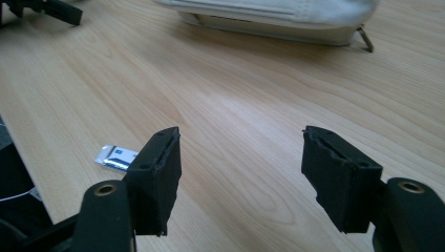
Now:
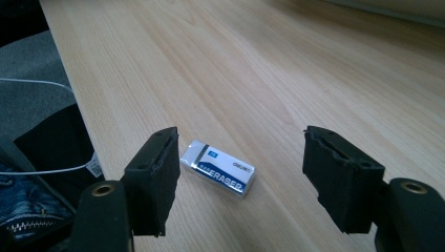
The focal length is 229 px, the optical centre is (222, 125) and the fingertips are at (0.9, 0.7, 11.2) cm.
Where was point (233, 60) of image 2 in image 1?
[141, 81]
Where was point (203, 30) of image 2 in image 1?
[118, 62]
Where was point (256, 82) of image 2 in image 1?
[157, 95]
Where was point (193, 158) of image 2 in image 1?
[104, 156]
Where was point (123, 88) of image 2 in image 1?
[52, 117]
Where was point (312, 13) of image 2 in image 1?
[202, 38]
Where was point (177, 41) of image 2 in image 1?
[98, 72]
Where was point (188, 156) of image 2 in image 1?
[101, 156]
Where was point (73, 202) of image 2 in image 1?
[21, 228]
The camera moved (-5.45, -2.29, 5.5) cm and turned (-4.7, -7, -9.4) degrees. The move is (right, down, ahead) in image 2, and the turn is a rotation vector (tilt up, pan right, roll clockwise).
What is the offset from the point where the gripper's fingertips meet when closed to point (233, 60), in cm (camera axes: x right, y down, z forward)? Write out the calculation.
In image 1: (141, 81)
Lens distortion: small
Corrected for the turn = (141, 81) rotated by (4.7, 7, 9.4) degrees = (179, 53)
Shift in x = 179 − 233 = -54 px
Pixels from centre = 179 − 222 = -43 px
Depth = (focal length × move right − pixels from centre × move ahead) ÷ shift = (229 × (-5.45) − (-43) × 5.5) ÷ (-54) = (-1248.05 − (-236.5)) ÷ (-54) = -1011.55 ÷ (-54) = 18.7 cm
Right of the camera = (x − centre x) × depth ÷ focal length = (233 − 222) × 18.7 ÷ 229 = 0.9 cm
Down from the camera = (y − centre y) × depth ÷ focal length = (60 − 125) × 18.7 ÷ 229 = -5.3 cm
From the fingertips = (right, down, depth) − fingertips = (0.9, -5.3, 18.7) − (0.9, 0.7, 11.2) = (0.0, -6.0, 7.5) cm
Between the fingers? no
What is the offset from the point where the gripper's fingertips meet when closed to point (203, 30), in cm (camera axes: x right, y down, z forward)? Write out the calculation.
In image 1: (118, 62)
Lens distortion: small
Corrected for the turn = (118, 62) rotated by (4.7, 7, 9.4) degrees = (160, 31)
Shift in x = 160 − 203 = -43 px
Pixels from centre = 160 − 222 = -62 px
Depth = (focal length × move right − pixels from centre × move ahead) ÷ shift = (229 × (-5.45) − (-62) × 5.5) ÷ (-43) = (-1248.05 − (-341)) ÷ (-43) = -907.05 ÷ (-43) = 21.1 cm
Right of the camera = (x − centre x) × depth ÷ focal length = (203 − 222) × 21.1 ÷ 229 = -1.8 cm
Down from the camera = (y − centre y) × depth ÷ focal length = (30 − 125) × 21.1 ÷ 229 = -8.8 cm
From the fingertips = (right, down, depth) − fingertips = (-1.8, -8.8, 21.1) − (0.9, 0.7, 11.2) = (-2.7, -9.5, 9.9) cm
Between the fingers? no
